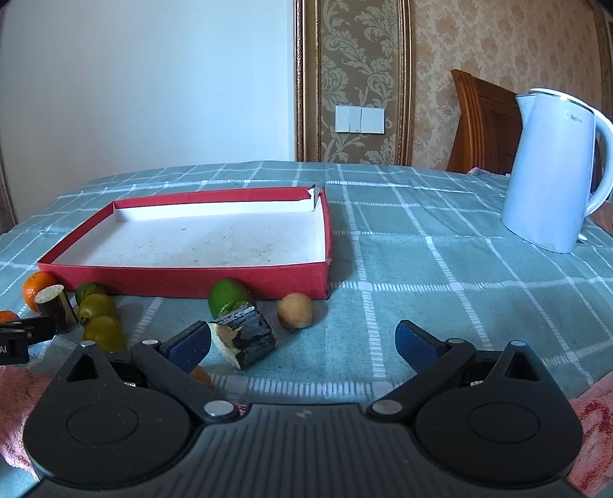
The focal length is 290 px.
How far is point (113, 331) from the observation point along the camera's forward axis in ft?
0.525

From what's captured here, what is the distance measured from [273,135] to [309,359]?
871 millimetres

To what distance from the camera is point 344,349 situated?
0.616ft

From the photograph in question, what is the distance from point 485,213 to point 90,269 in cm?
54.6

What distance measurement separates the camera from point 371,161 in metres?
0.936

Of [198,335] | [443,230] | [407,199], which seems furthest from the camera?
[407,199]

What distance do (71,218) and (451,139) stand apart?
4.186 feet

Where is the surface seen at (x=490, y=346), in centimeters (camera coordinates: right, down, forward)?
(14.3, 6.9, 17.7)

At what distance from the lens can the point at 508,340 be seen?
7.04 inches

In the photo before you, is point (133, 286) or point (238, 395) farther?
point (133, 286)

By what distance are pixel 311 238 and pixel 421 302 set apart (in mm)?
143

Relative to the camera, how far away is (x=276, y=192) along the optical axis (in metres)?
0.377

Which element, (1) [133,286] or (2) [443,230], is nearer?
(1) [133,286]

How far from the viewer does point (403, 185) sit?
1.678 feet

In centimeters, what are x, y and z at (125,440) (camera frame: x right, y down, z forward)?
(-3.5, 3.6, 3.9)

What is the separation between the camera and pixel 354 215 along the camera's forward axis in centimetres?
38.6

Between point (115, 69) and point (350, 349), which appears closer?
point (350, 349)

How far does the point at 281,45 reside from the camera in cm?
75.6

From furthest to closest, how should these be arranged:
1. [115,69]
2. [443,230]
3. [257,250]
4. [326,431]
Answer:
[115,69] → [443,230] → [257,250] → [326,431]

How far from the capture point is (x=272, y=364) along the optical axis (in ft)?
0.579

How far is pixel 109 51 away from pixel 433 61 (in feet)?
3.867

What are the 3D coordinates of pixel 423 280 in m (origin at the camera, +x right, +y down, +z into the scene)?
(0.114, 0.024, 0.256)

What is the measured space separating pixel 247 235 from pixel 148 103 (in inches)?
30.81
